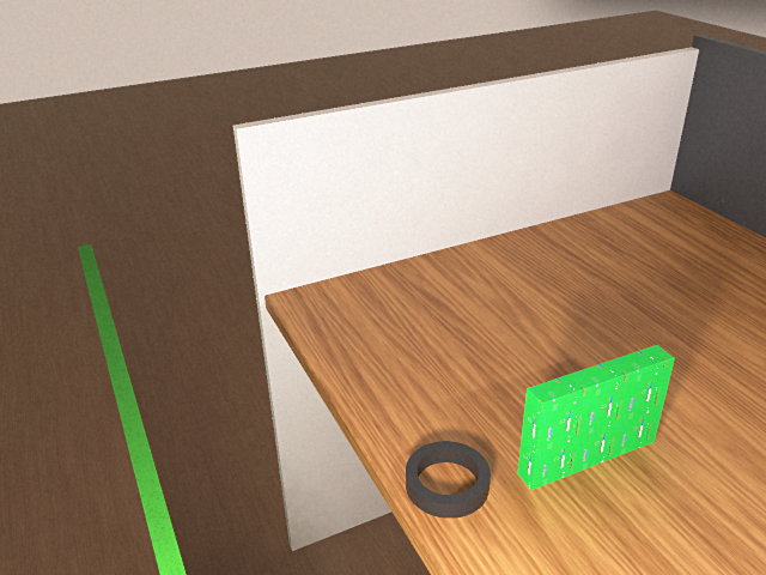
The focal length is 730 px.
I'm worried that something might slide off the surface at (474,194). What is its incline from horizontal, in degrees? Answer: 90
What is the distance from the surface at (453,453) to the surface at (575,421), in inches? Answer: 6.4
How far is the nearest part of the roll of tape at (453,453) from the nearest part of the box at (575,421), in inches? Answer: 1.5
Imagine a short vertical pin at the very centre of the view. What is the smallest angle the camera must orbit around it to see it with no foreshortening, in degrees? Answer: 32
